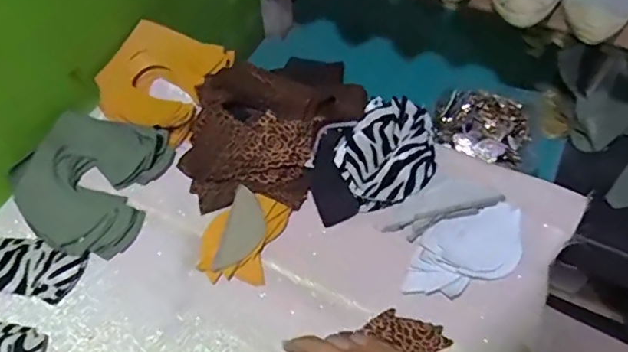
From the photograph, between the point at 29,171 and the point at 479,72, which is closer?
the point at 29,171

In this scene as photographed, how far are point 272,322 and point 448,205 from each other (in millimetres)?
237

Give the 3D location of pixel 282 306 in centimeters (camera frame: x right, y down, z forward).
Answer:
(-3.3, 13.9, 57.0)

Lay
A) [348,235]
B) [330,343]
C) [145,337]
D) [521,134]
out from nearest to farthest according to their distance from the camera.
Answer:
[330,343] → [145,337] → [348,235] → [521,134]

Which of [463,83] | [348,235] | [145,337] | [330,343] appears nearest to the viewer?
[330,343]

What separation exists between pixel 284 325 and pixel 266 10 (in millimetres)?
589

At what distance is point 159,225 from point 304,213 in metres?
0.169

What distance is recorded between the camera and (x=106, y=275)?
0.586m

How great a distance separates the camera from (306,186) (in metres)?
0.636

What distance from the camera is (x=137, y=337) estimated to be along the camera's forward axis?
54.9 centimetres

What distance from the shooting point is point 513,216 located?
60.6 centimetres

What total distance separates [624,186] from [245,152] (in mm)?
528

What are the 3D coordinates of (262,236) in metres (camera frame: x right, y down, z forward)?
(-0.058, 0.068, 0.606)

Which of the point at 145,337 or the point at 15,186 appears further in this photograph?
the point at 15,186

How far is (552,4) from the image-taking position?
585 mm

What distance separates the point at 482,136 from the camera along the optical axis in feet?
2.575

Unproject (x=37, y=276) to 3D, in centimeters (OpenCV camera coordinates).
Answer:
(-29.8, 10.9, 57.9)

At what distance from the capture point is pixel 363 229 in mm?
612

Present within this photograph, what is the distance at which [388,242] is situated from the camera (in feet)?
1.978

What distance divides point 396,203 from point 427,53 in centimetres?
41.8

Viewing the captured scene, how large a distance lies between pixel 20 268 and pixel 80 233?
7.0 cm

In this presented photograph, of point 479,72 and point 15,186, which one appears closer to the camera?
point 15,186

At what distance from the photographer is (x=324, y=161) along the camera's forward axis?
64.6 cm
